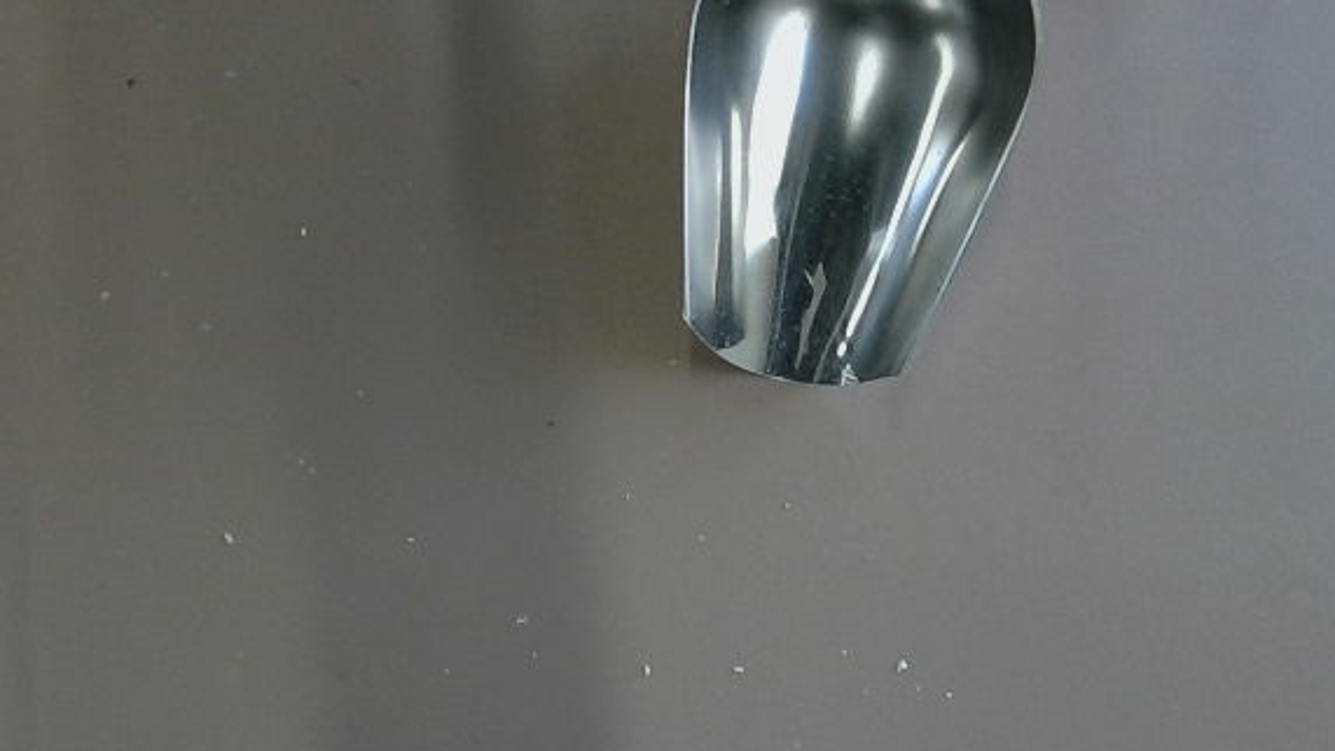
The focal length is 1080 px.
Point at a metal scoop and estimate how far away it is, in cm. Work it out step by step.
Pixel: (852, 148)
Edges: (686, 65), (1029, 87)
Size in pixels = sqrt((1029 - 686)^2 + (87 - 65)^2) = 344 px
Actual size ≈ 9.6 cm
Distance from the camera = focal length * actual size / size in pixels = 1080 * 9.6 / 344 = 30.1 cm
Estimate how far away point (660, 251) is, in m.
0.338
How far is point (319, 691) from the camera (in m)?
0.340
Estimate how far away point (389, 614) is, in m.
0.340
